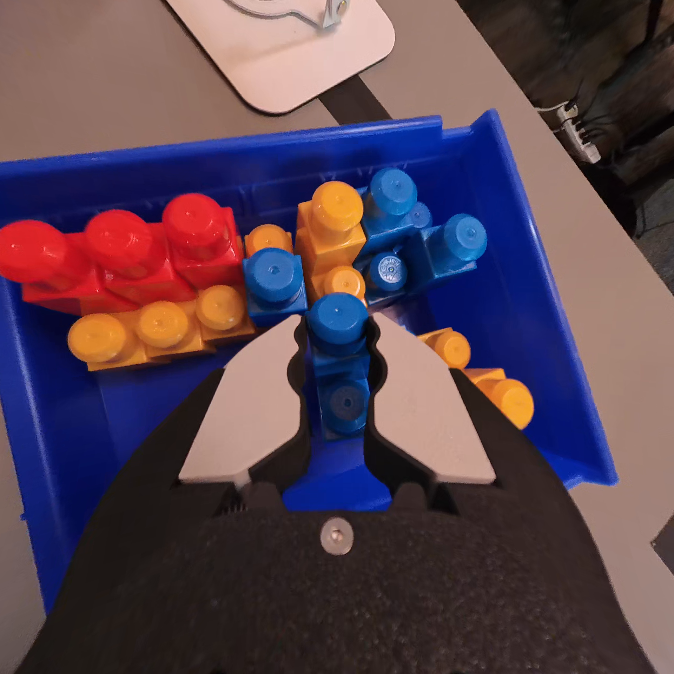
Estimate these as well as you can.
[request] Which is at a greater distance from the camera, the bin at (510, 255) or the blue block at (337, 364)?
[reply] the bin
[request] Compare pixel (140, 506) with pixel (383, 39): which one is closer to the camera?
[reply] pixel (140, 506)
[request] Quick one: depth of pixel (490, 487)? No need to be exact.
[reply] 6 centimeters
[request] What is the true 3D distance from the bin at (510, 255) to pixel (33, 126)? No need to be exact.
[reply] 35 centimeters
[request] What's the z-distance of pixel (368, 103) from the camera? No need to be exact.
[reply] 26 centimeters
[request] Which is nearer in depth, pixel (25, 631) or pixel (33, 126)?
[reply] pixel (25, 631)
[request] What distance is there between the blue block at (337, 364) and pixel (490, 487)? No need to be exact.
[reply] 9 centimeters
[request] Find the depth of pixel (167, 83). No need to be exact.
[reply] 23 centimeters
